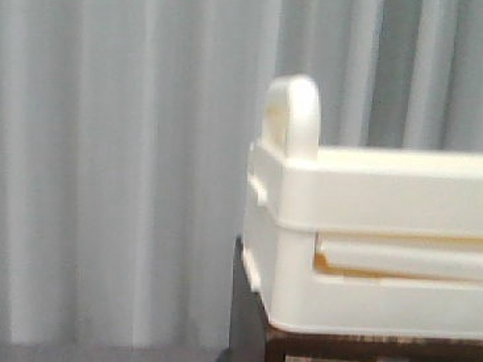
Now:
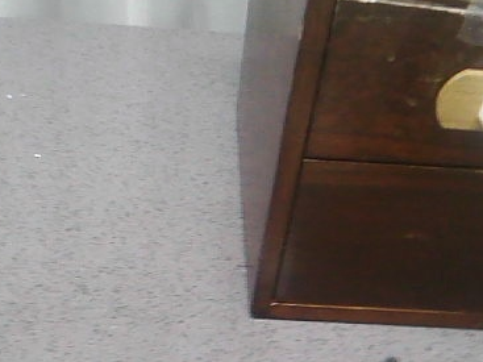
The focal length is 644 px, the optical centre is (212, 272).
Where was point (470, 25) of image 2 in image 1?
out of view
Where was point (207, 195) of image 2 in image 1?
out of view
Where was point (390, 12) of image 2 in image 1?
out of view
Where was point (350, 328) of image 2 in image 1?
out of view
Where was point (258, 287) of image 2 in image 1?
out of view
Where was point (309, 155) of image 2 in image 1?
out of view
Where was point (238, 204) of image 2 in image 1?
out of view
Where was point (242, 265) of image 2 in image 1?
out of view
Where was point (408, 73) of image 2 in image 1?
out of view
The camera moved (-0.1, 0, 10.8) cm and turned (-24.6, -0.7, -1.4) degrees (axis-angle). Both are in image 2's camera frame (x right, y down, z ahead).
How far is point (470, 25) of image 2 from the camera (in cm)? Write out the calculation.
Same point in image 1: out of view, so can't triangulate
Depth by eye ≈ 27.7 cm
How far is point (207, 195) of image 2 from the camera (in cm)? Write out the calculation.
Same point in image 1: out of view, so can't triangulate
Depth by eye ≈ 49.0 cm
